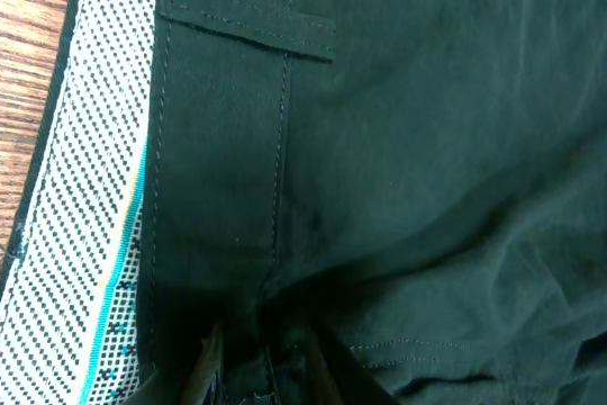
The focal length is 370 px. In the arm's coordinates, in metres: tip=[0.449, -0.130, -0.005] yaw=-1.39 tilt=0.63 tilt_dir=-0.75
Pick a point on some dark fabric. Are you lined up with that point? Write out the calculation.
Dark fabric: at (384, 190)
Where the gripper would land if lowered straight down: (249, 323)
Error right in the image ≈ 0.048 m
Error up in the image ≈ 0.036 m
Image right, in the arm's axes = (cos(yaw), sin(yaw)) = (cos(-1.39), sin(-1.39)) = (0.180, -0.984)
Image up, in the arm's axes = (-sin(yaw), cos(yaw)) = (0.984, 0.180)
Move = error right * image right + error up * image up = 0.048 * (0.180, -0.984) + 0.036 * (0.984, 0.180) = (0.044, -0.041) m
Goal = tip + move = (0.449, -0.130) + (0.044, -0.041) = (0.493, -0.171) m
Distance to move = sqrt(0.044^2 + (-0.041)^2) = 0.060 m
Lined up (within 0.02 m)? 0.060 >= 0.02, so no
